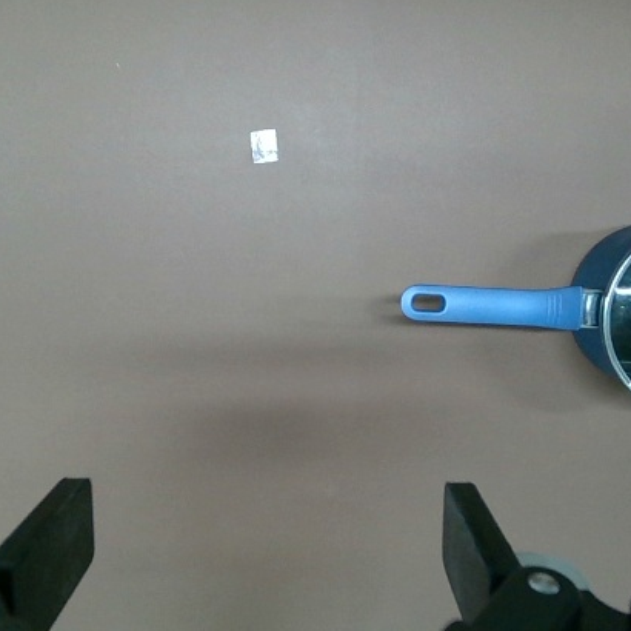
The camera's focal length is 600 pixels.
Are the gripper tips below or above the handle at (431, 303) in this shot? below
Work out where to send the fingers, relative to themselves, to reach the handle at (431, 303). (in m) right: 0.116; up: 0.001; forward: 0.350
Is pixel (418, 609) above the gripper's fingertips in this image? no
